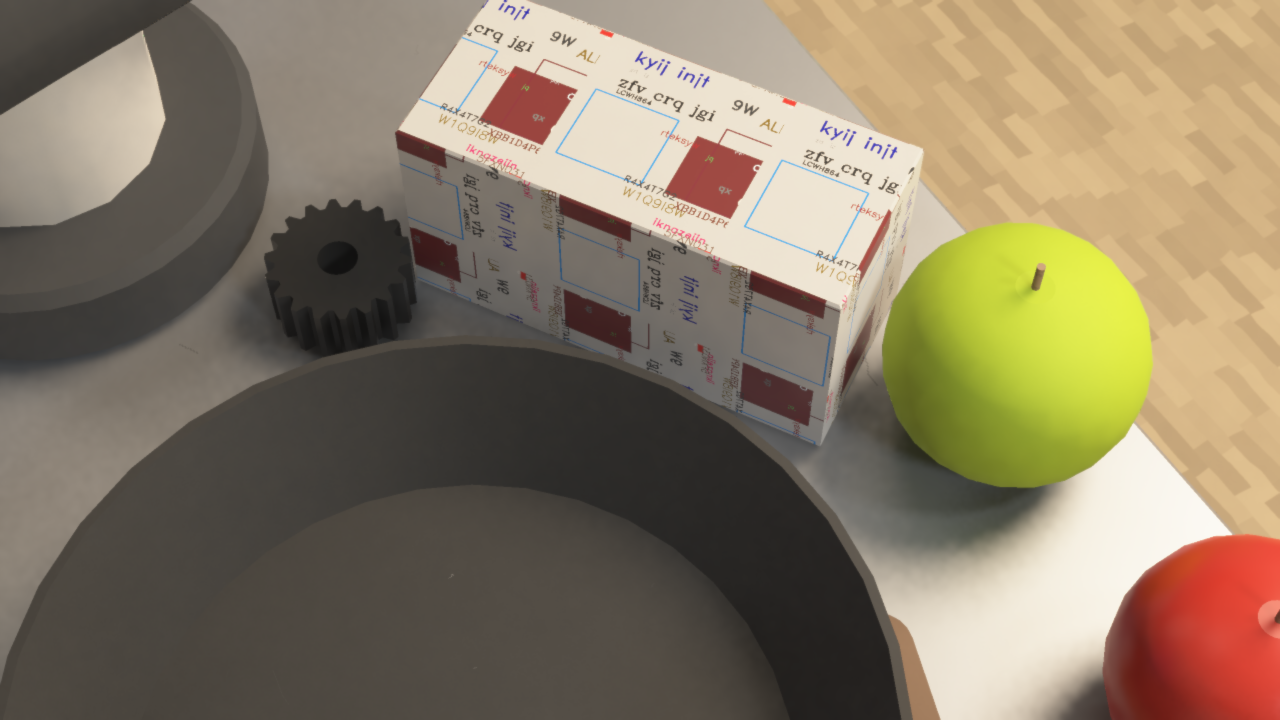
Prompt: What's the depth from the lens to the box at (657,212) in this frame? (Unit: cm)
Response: The box at (657,212) lies at roughly 59.8 centimeters from the camera.

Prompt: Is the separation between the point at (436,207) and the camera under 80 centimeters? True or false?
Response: true

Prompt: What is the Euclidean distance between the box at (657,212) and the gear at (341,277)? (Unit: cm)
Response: As the crow flies, the box at (657,212) to the gear at (341,277) is 11.3 centimeters.

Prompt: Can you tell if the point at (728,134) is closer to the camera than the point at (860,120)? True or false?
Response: true

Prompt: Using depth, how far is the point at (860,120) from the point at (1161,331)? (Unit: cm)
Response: The distance of the point at (860,120) from the point at (1161,331) is about 102.2 centimeters.

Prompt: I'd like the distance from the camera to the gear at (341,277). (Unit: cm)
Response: The gear at (341,277) appears at a camera distance of 65.3 centimeters.

